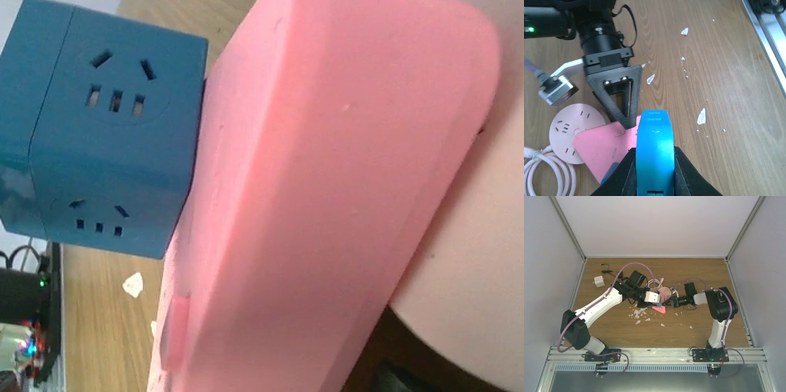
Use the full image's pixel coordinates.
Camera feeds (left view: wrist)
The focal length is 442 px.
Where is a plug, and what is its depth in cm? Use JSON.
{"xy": [96, 129], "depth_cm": 11.8}
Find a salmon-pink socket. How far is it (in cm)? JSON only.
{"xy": [321, 253], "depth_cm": 6.6}
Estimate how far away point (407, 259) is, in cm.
6.5
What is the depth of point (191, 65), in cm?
13.2
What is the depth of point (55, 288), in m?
0.489
